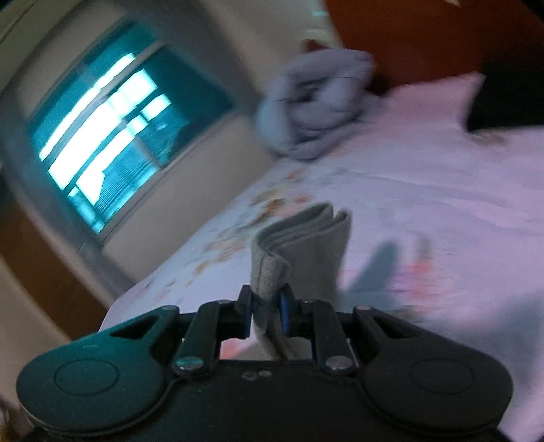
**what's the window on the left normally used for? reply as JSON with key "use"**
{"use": "letting in light and air"}

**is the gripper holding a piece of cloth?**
Yes, a greyish cloth is pinched between its jaws.

**Distance, the surface at (431, 219) to the sheet at (425, 204), in cm? Return JSON.**
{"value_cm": 3.5}

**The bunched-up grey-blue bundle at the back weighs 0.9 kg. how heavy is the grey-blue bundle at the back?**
It weighs 0.9 kg.

**Which one's further back, the rolled grey-blue blanket at (316, 102) or the sheet at (425, 204)? Return JSON.**
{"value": "rolled grey-blue blanket"}

**The surface at (214, 80) is how far from the rolled grey-blue blanket at (316, 102), in cm? Return JSON.**
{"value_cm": 107.0}

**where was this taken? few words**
Indoors, in a bedroom

